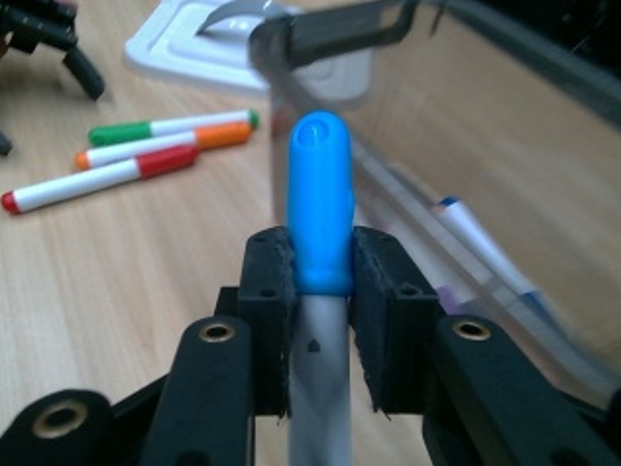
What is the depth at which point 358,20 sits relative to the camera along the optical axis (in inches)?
10.02

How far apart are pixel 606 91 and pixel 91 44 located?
1.415 feet

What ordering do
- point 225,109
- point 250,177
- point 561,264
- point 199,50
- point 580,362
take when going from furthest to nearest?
point 199,50 → point 225,109 → point 250,177 → point 561,264 → point 580,362

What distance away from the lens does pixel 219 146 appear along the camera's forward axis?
342 mm

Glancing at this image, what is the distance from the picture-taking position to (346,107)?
0.301 meters

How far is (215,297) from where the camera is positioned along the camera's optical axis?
10.28 inches

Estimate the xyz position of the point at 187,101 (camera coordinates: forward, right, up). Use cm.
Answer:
(37.8, -11.1, 11.9)

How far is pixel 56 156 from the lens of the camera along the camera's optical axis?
31.3 cm

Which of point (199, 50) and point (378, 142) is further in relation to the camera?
point (199, 50)

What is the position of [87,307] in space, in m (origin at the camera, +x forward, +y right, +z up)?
(0.244, -0.132, -0.044)

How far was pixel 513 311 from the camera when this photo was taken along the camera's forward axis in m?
0.134

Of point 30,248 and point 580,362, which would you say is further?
point 30,248

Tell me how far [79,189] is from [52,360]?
120 mm

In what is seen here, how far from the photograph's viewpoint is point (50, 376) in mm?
217

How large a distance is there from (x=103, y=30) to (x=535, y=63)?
0.405 metres

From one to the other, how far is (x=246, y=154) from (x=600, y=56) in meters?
2.073

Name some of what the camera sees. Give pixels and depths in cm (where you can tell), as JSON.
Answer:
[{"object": "blue-capped marker", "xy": [319, 211], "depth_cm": 9.9}, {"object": "white bin lid", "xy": [207, 38], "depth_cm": 43.0}, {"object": "clear bin", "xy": [498, 164]}]

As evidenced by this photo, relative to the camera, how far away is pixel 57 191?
0.279m
